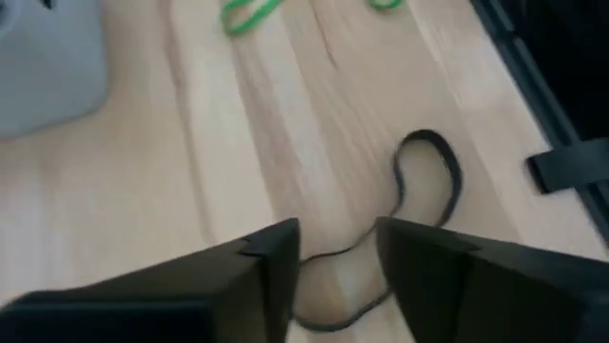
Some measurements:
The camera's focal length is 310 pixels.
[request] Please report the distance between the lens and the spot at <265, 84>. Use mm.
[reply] around 226 millimeters
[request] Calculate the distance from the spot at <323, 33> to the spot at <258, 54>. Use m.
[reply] around 0.052 meters
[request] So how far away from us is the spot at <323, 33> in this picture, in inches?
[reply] around 9.2 inches
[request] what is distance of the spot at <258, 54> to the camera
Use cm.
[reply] around 23.3 centimeters
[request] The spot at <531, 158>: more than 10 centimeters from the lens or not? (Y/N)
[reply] Y
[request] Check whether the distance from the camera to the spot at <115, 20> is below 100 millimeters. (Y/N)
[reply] N
